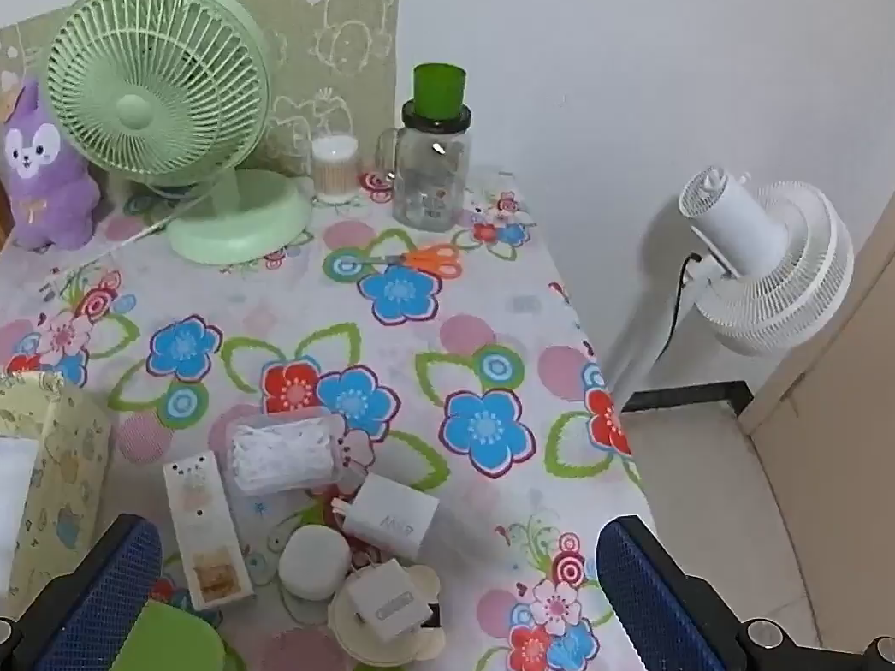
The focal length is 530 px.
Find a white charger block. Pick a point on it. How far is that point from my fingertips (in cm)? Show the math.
Where the fingertips would meet: at (382, 515), depth: about 12.9 cm
White charger block: at (393, 516), depth: about 35.9 cm
Forward = object depth - fingertip depth = 35.9 - 12.9 = 23.0 cm
Right of the fingertips: about 1.0 cm
Down from the fingertips: about 6.5 cm
Total distance = sqrt(forward^2 + right^2 + down^2) = sqrt(23.0^2 + 1.0^2 + 6.5^2) = 23.9 cm
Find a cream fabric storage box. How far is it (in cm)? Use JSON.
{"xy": [65, 493], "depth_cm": 32.3}
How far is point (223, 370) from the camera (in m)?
0.47
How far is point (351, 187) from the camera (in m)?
0.62
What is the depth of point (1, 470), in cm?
38.5
